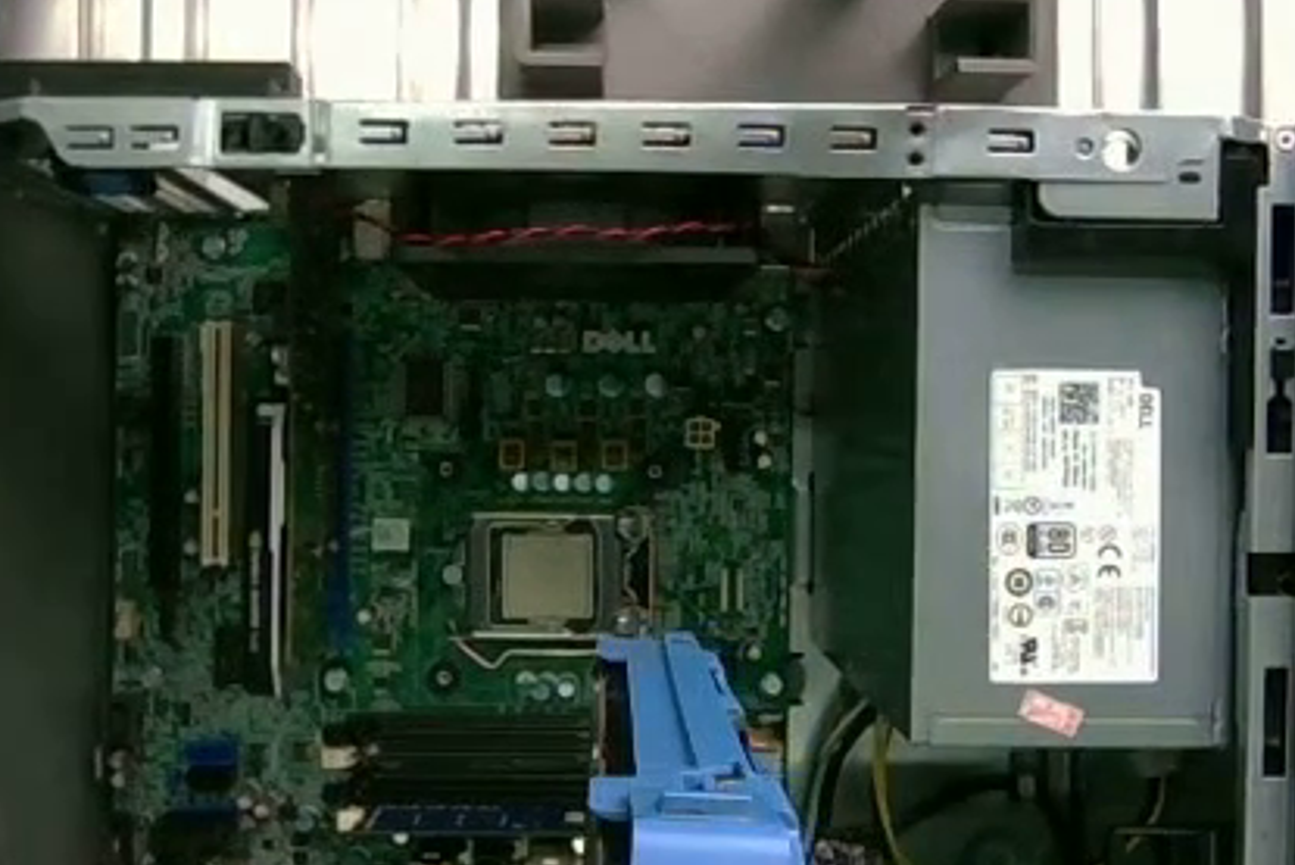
Question: Length of the white rectangular sticker at (1075, 435)?
(1) 11 centimeters
(2) 8 centimeters
Answer: (2)

Question: What does the white rectangular sticker at (1075, 435) measure across?
(1) 16 centimeters
(2) 30 centimeters
(3) 4 centimeters
(4) 8 centimeters
Answer: (3)

Question: Distance, the white rectangular sticker at (1075, 435) to the motherboard at (397, 491)?
(1) 24 centimeters
(2) 38 centimeters
Answer: (1)

Question: Which of the motherboard at (397, 491) and the white rectangular sticker at (1075, 435) is at the front, depth-wise?
(1) the motherboard
(2) the white rectangular sticker
Answer: (2)

